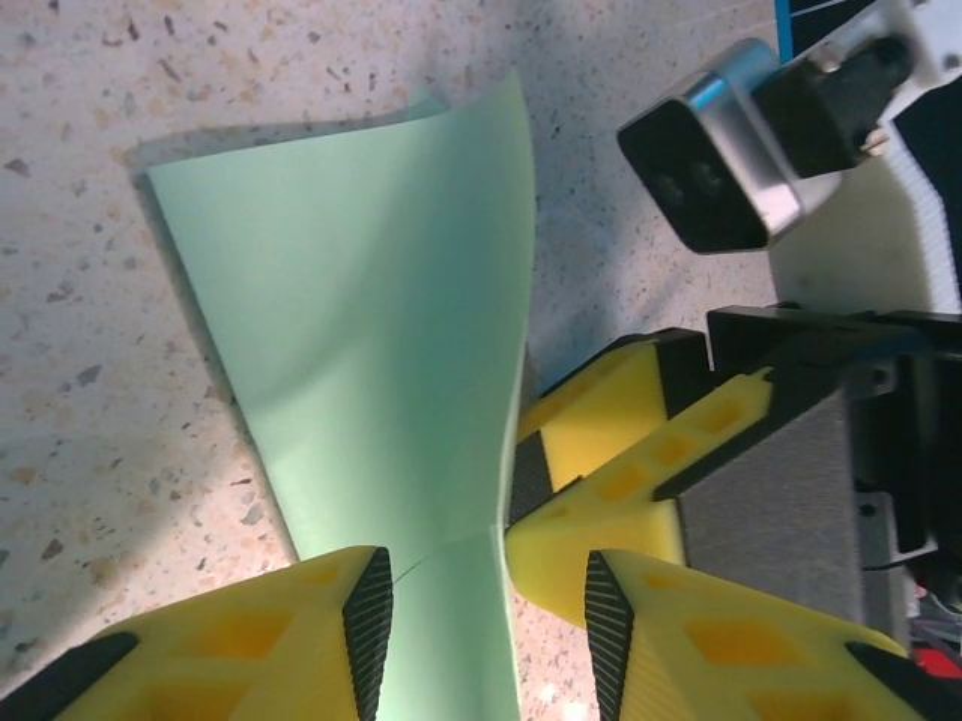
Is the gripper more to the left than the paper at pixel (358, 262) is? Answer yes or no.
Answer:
No.
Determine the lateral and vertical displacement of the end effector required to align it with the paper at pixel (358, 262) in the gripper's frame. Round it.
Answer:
Left: 3 centimeters, up: 3 centimeters.
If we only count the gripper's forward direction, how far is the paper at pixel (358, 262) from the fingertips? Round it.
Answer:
Approx. 6 centimeters.
